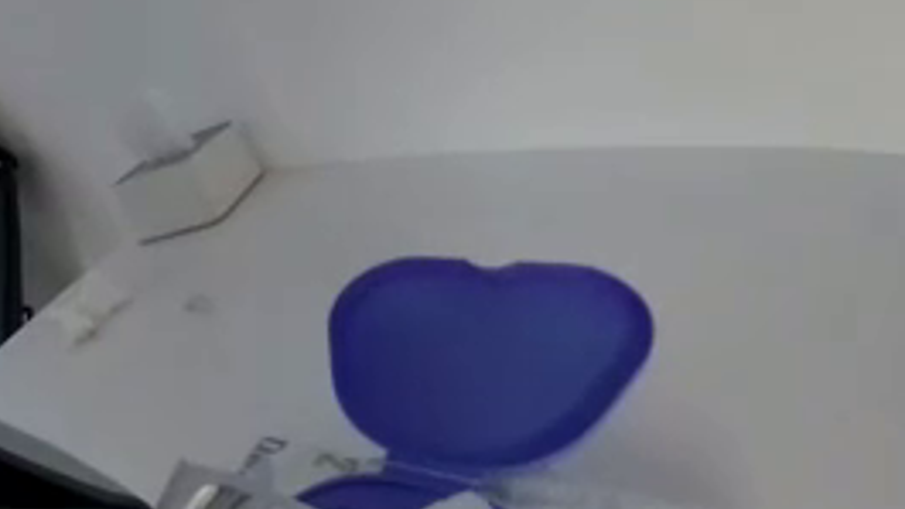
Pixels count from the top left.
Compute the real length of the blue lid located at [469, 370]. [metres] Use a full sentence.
The real-world length of the blue lid located at [469, 370] comes to approximately 0.098 metres.
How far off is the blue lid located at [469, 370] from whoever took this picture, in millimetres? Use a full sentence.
Along the camera's viewing axis, the blue lid located at [469, 370] is 165 millimetres out.
